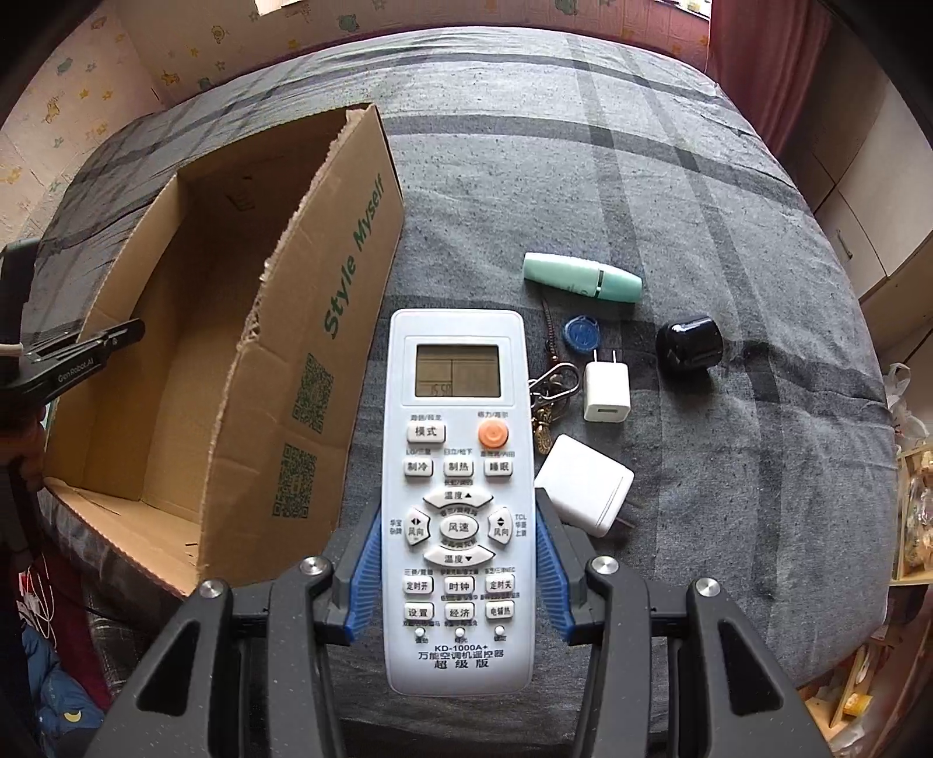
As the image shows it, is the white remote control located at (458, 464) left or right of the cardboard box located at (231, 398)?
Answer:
right
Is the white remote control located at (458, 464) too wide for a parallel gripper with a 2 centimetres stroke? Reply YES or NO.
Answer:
YES
